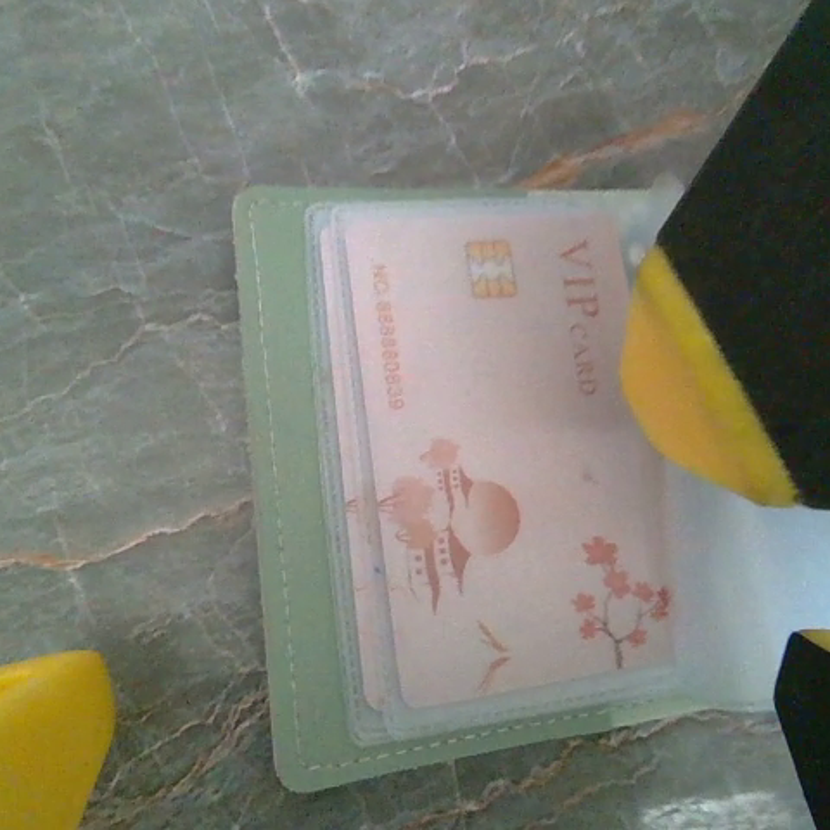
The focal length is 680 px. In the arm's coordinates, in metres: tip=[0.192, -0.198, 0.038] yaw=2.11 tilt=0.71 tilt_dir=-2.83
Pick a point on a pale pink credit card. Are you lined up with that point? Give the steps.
Pale pink credit card: pixel (512, 502)
Where the gripper would land if it went straight down: (417, 651)
Offset right in the picture ≈ 0.016 m
Offset up in the picture ≈ 0.025 m
Picture right, in the arm's axes = (cos(yaw), sin(yaw)) = (cos(2.11), sin(2.11)) = (-0.513, 0.858)
Picture up, in the arm's axes = (-sin(yaw), cos(yaw)) = (-0.858, -0.513)
Move = offset right · picture right + offset up · picture up = 0.016 · (-0.513, 0.858) + 0.025 · (-0.858, -0.513) = (-0.030, 0.001) m
Goal = tip + move = (0.192, -0.198) + (-0.030, 0.001) = (0.162, -0.197) m
Distance to move = √((-0.030)² + 0.001²) = 0.030 m
Lined up (within 0.02 m)? 0.030 ≥ 0.02, so no
